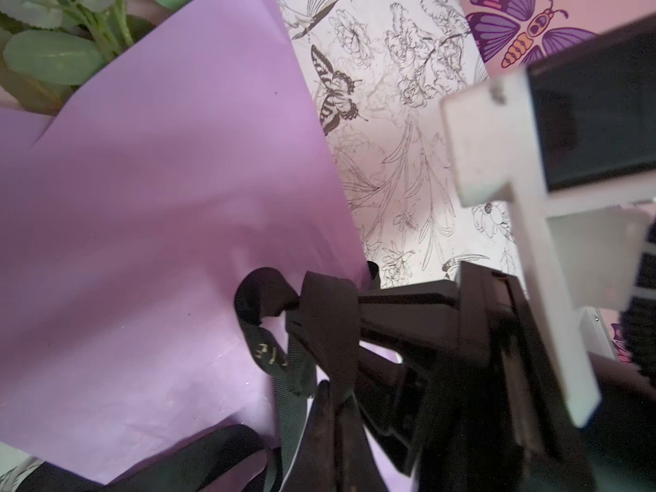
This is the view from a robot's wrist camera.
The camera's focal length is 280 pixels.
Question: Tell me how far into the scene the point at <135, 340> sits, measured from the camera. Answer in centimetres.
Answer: 16.3 centimetres.

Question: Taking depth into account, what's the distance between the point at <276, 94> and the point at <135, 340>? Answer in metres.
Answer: 0.171 metres.

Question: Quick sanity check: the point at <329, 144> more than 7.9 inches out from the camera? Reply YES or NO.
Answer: YES.

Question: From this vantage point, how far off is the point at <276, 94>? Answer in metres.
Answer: 0.193 metres.

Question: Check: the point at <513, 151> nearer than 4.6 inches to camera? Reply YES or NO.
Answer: YES.

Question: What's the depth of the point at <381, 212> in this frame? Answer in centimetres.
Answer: 29.9 centimetres.

